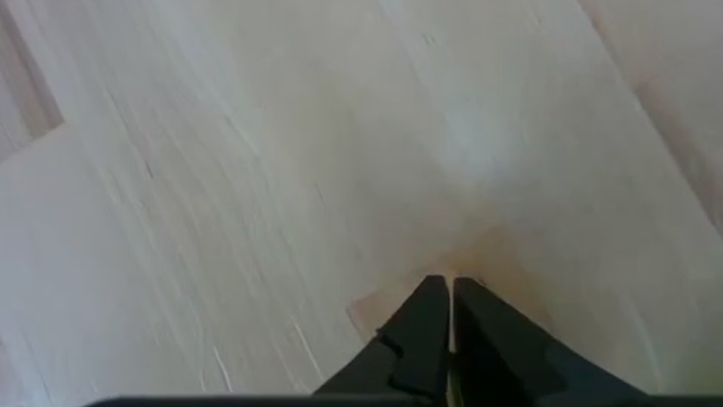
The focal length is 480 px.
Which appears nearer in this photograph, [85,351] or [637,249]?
[637,249]

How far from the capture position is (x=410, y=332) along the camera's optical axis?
75 millimetres

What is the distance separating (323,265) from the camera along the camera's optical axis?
13.0cm

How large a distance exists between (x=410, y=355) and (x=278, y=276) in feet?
0.231

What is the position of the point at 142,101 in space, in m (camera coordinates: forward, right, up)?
(0.141, -0.061, 0.029)

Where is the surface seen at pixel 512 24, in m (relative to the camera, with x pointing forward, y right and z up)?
(0.125, 0.040, 0.048)

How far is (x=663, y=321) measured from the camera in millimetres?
113

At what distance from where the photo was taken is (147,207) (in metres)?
0.139

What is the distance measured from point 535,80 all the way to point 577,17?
0.066ft

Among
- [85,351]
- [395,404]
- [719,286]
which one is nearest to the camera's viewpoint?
[395,404]

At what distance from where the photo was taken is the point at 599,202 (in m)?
0.118

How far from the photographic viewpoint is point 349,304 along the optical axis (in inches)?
5.03

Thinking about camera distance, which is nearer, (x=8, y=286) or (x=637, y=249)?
(x=637, y=249)

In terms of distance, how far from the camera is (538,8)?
0.124m

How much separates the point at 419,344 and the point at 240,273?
0.075 metres

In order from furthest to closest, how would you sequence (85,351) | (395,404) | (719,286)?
(85,351) → (719,286) → (395,404)

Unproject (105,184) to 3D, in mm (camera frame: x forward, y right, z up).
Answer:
(142, -72, 5)

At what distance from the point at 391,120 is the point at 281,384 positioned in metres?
0.076

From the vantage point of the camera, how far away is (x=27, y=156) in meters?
0.147

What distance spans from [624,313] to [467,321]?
0.186 feet

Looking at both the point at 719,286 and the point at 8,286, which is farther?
the point at 8,286

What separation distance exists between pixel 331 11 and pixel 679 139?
0.322 feet

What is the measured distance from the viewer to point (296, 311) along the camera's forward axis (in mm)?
130
